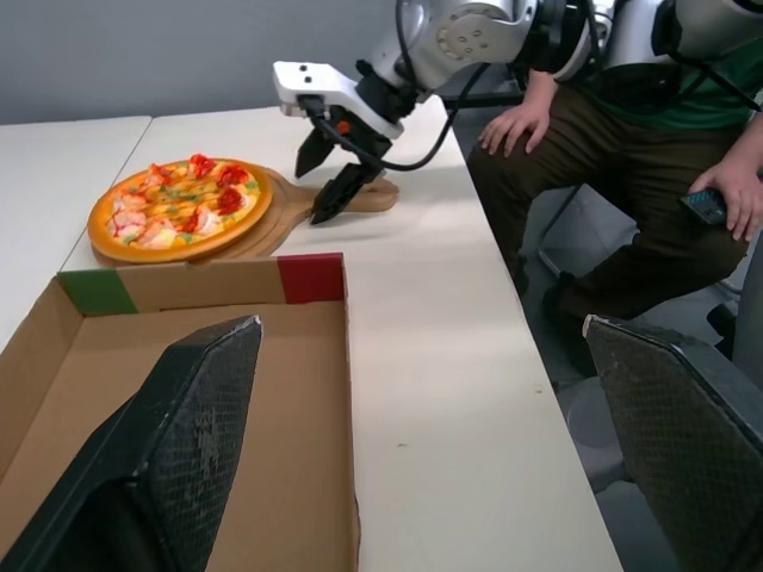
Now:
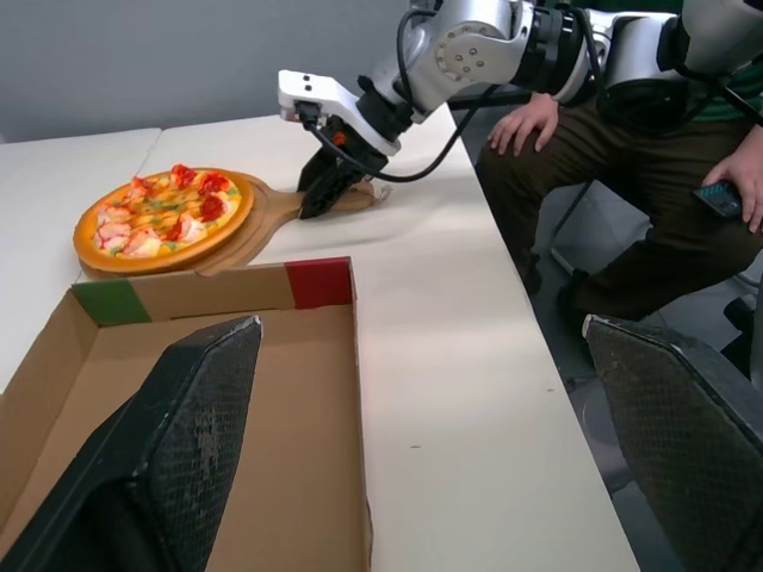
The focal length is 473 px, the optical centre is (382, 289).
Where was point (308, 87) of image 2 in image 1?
[307, 79]
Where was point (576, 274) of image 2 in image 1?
[563, 277]
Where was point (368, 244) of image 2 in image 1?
[366, 241]
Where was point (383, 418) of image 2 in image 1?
[373, 415]
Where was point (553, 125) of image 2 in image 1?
[544, 128]
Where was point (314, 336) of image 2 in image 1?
[304, 331]
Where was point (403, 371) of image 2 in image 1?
[394, 368]
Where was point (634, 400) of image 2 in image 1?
on the gripper
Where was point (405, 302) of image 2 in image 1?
[397, 299]
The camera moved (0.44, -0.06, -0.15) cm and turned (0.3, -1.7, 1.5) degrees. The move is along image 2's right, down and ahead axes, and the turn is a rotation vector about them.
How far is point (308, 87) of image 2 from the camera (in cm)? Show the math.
In image 1: (307, 79)
Lens distortion: small
With the camera's turn undone = (307, 79) rotated by (-0.3, 1.7, -1.5) degrees = (316, 85)
Parallax in x = 316 - 308 = 8 px, too small to triangulate
Depth by eye ≈ 37.8 cm
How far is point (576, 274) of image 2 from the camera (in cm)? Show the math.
In image 1: (563, 277)
Lens distortion: small
With the camera's turn undone = (563, 277) rotated by (-0.3, 1.7, -1.5) degrees = (579, 274)
Parallax in x = 579 - 576 = 3 px, too small to triangulate
Depth by eye ≈ 114.6 cm
